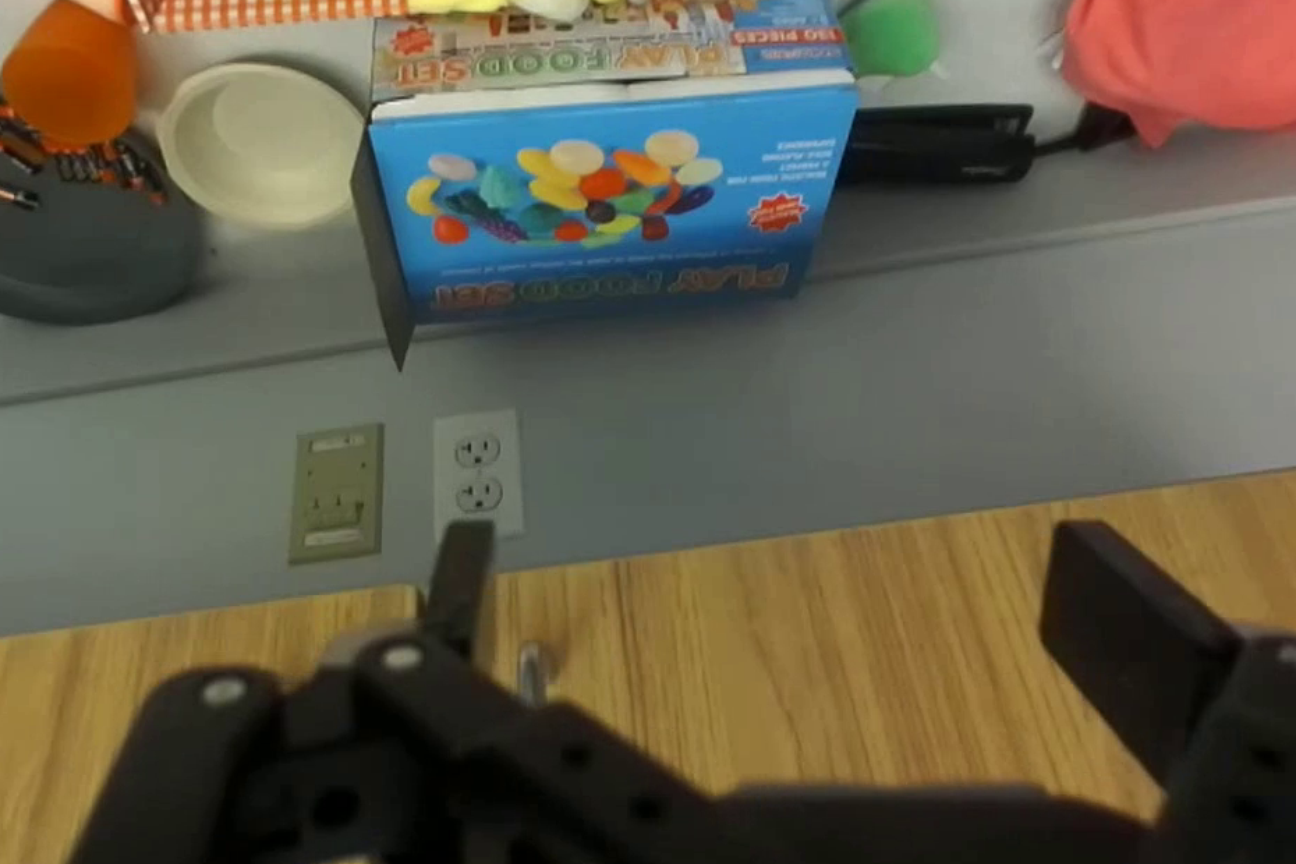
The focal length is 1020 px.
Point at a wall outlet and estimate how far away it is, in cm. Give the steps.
Location: (477, 453)
Opposite edges: (433, 476), (519, 473)
Size in the image = √((519 − 433)² + (476 − 473)²) = 86 px
Actual size ≈ 6.5 cm
Depth = focal length × actual size / size in the image = 1020 × 6.5 / 86 = 77.1 cm
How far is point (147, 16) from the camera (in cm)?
58.7
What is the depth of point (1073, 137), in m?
0.827
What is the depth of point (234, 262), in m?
0.880
